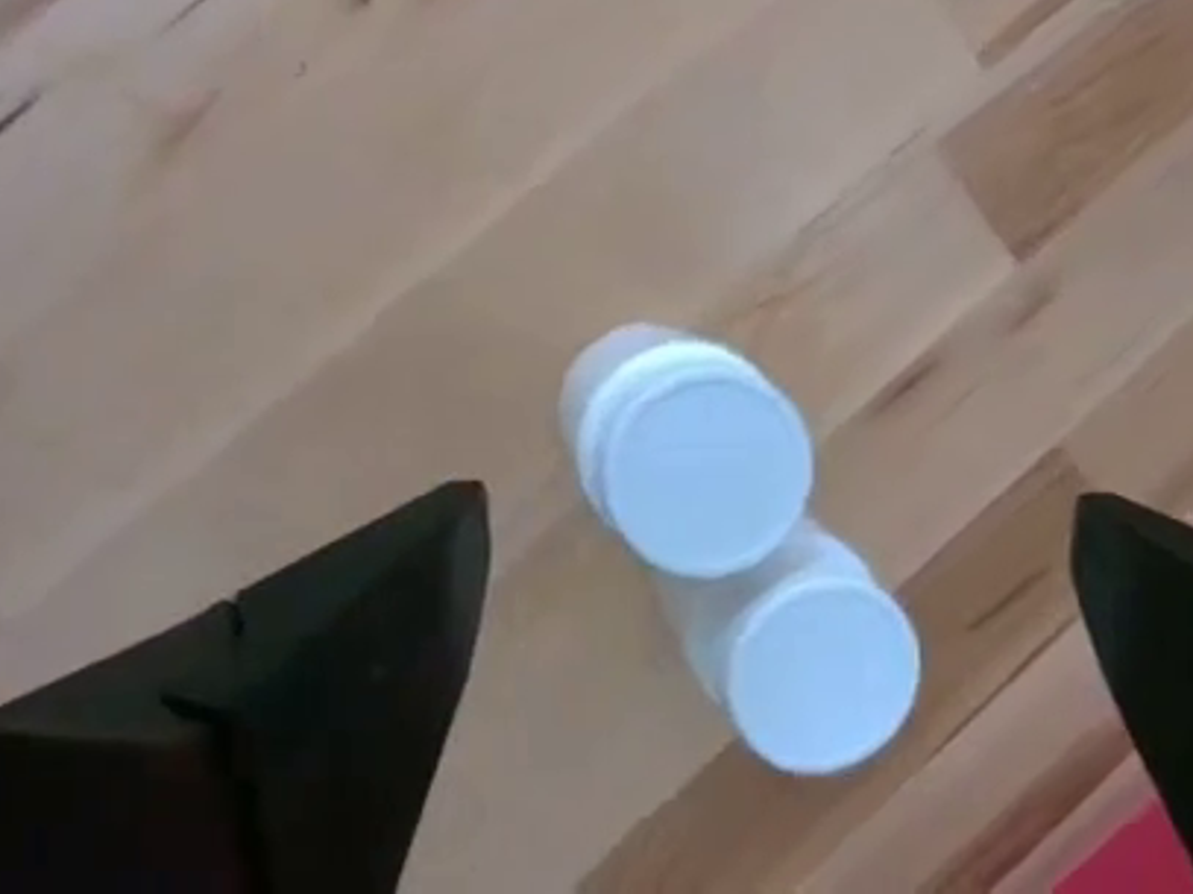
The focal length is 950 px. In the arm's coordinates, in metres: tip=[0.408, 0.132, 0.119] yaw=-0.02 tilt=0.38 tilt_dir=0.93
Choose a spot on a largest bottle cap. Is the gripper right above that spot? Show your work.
Largest bottle cap: pixel (687, 435)
Where the gripper would land: (708, 481)
Offset right in the image ≈ -0.003 m
Offset up in the image ≈ 0.008 m
Image right, in the arm's axes = (cos(yaw), sin(yaw)) = (cos(-0.02), sin(-0.02)) = (1.000, -0.020)
Image up, in the arm's axes = (-sin(yaw), cos(yaw)) = (0.020, 1.000)
Move = offset right · image right + offset up · image up = -0.003 · (1.000, -0.020) + 0.008 · (0.020, 1.000) = (-0.003, 0.008) m
New position = tip + move = (0.408, 0.132) + (-0.003, 0.008) = (0.405, 0.140) m
Length of the move = √((-0.003)² + 0.008²) = 0.009 m
Lined up (within 0.02 m)? 0.009 < 0.02, so yes
